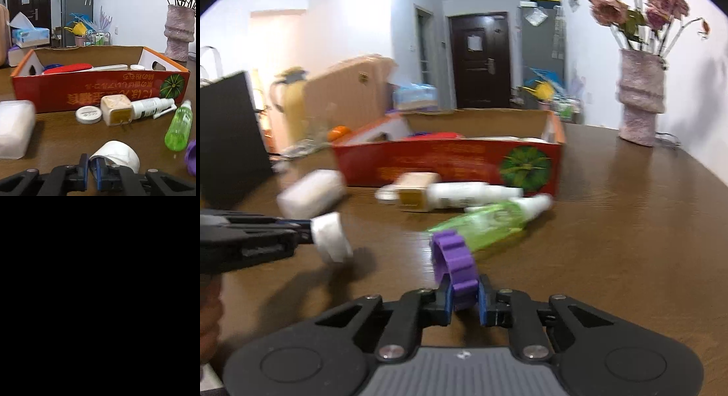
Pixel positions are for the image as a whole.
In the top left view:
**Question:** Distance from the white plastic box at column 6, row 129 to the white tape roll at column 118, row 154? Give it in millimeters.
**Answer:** Close to 135 mm.

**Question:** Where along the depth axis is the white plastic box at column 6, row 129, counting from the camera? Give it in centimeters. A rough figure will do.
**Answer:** Approximately 19 cm.

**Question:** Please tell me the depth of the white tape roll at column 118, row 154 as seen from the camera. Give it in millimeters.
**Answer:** 141 mm or so.

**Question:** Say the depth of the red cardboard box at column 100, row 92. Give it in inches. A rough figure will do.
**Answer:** Roughly 11 in from the viewpoint.

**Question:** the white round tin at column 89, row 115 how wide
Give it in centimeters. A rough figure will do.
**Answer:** My estimate is 4 cm.

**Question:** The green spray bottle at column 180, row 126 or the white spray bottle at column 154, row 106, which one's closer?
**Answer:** The green spray bottle is nearer the lens.

